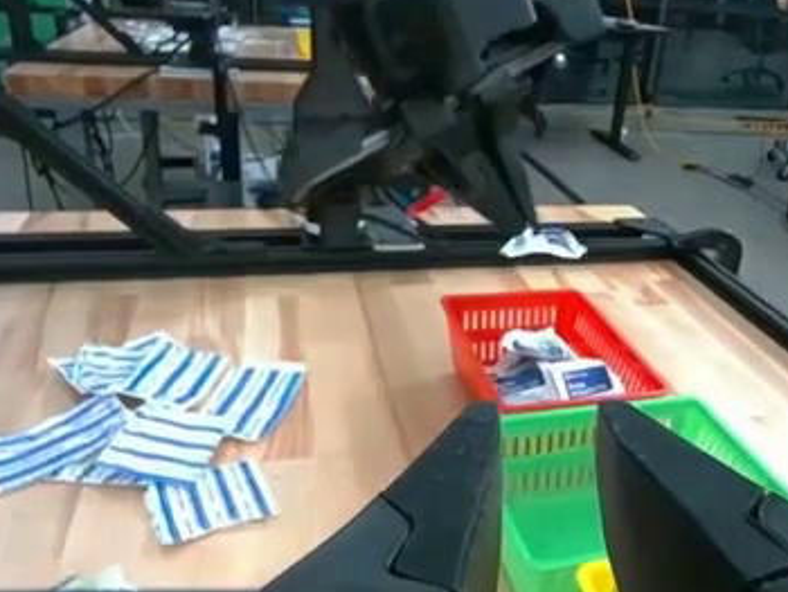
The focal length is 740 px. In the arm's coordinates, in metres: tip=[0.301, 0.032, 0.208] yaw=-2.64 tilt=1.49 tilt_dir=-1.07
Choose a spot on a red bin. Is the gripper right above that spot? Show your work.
Red bin: at (543, 338)
Where the gripper would land: below the image
Gap right in the image ≈ 0.028 m
Gap up in the image ≈ 0.373 m
Image right, in the arm's axes = (cos(yaw), sin(yaw)) = (cos(-2.64), sin(-2.64)) = (-0.877, -0.481)
Image up, in the arm's axes = (-sin(yaw), cos(yaw)) = (0.481, -0.877)
Move = gap right × image right + gap up × image up = 0.028 × (-0.877, -0.481) + 0.373 × (0.481, -0.877) = (0.155, -0.341) m
Goal = tip + move = (0.301, 0.032) + (0.155, -0.341) = (0.456, -0.309) m
Distance to move = √(0.155² + (-0.341)²) = 0.375 m
Lined up (within 0.02 m)? 0.375 ≥ 0.02, so no
